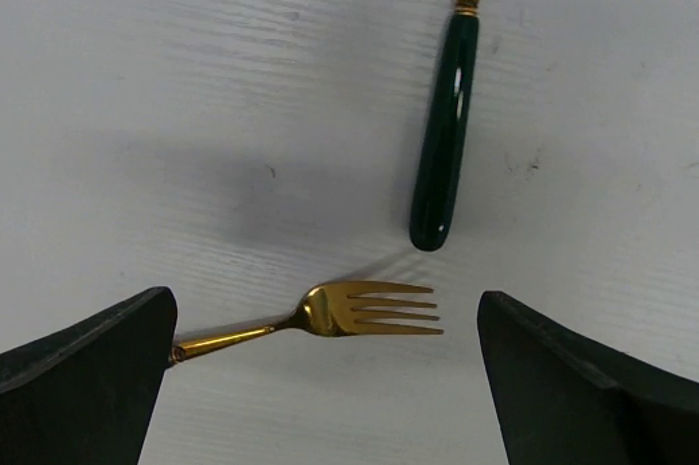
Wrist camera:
<question>Starting a slow upward pan at the bottom of the picture, which would a viewer see before the other: the green-handled knife seen at x=445, y=139 or the gold fork seen at x=371, y=308?
[a] the gold fork
[b] the green-handled knife</question>
<answer>[a] the gold fork</answer>
<question>If objects in the photo were listed from top to bottom, which of the green-handled knife seen at x=445, y=139 or the gold fork seen at x=371, y=308 would come later?
[a] the gold fork
[b] the green-handled knife</question>
<answer>[a] the gold fork</answer>
